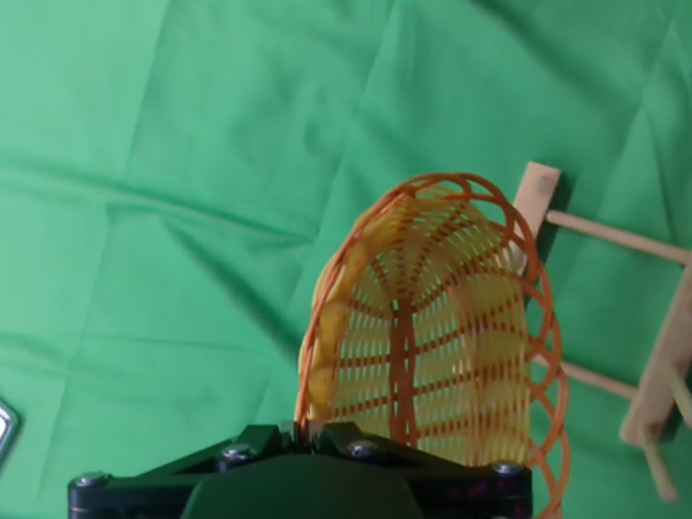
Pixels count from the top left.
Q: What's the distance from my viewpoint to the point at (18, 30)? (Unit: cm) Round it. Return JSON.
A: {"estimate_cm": 56}
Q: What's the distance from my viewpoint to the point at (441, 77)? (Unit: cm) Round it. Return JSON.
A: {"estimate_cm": 46}
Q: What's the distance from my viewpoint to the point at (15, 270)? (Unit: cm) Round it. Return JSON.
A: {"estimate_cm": 59}
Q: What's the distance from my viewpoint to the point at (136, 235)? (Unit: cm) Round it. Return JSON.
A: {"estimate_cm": 55}
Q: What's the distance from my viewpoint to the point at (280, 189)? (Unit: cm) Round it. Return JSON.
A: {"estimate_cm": 51}
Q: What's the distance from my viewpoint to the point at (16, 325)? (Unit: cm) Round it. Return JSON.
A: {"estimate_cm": 60}
